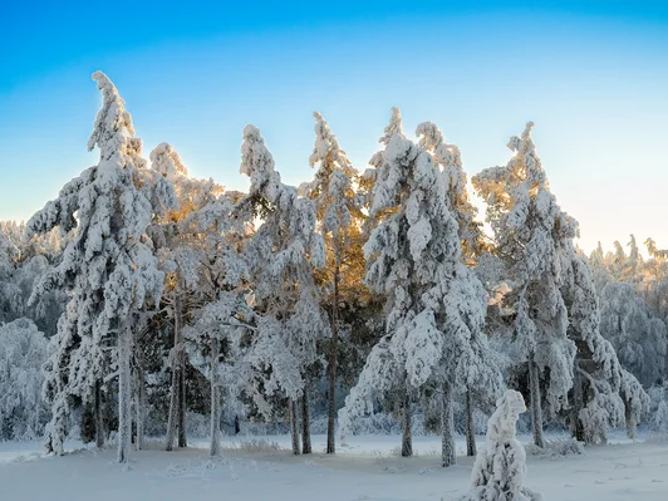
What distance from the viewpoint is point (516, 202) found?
21.3m

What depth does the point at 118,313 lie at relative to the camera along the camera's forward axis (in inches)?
685

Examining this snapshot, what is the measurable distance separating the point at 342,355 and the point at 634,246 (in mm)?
33738

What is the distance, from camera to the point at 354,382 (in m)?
25.0

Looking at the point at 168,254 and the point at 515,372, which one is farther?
the point at 515,372

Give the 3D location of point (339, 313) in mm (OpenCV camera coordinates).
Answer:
(218, 2410, 24062)

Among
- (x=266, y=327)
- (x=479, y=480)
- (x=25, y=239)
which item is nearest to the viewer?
(x=479, y=480)

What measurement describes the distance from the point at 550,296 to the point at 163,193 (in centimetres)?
1305

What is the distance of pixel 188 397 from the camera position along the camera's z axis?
998 inches

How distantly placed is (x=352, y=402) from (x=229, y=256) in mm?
5711

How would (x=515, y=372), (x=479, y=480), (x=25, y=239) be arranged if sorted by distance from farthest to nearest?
(x=515, y=372) > (x=25, y=239) > (x=479, y=480)

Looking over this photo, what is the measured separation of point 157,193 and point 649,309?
32298 millimetres

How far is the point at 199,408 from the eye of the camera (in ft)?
84.2

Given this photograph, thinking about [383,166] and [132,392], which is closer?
[383,166]

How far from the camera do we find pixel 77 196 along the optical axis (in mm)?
18109

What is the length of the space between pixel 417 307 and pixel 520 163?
694 cm

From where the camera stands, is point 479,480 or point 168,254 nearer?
point 479,480

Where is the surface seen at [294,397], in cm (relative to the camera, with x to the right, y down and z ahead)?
(-120, 447, 1908)

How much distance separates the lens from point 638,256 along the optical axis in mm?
48858

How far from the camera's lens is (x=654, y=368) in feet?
118

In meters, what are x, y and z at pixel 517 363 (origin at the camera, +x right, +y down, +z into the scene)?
(6.67, 4.10, 22.71)

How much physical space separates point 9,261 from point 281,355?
34.3m

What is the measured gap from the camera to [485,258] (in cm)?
2177
